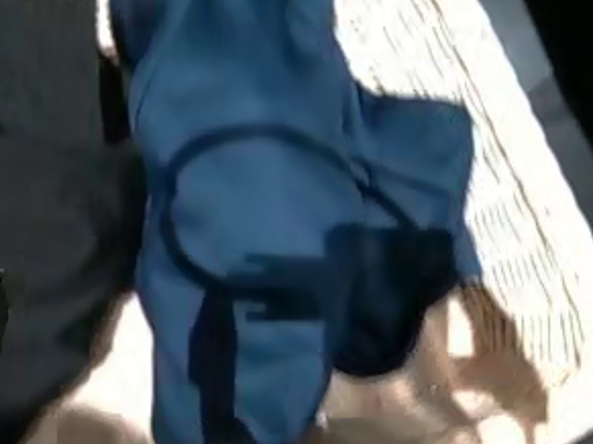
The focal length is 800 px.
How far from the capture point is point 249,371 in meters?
0.272

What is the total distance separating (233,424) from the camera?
274mm

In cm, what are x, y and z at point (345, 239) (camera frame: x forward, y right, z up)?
(28.1, 1.7, -0.6)

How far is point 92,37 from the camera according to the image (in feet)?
0.917

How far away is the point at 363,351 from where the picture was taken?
315 mm

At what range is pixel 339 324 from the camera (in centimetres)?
28.1

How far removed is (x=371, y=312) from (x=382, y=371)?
0.030 m

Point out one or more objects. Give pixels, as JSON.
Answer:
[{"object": "navy garment", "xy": [267, 220]}]

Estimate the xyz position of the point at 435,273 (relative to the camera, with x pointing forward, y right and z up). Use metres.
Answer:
(0.316, 0.054, -0.021)

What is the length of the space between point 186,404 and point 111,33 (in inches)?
5.69

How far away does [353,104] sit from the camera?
1.018 ft

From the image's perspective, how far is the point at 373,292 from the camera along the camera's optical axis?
30.5cm

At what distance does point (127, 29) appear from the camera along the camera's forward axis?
294mm
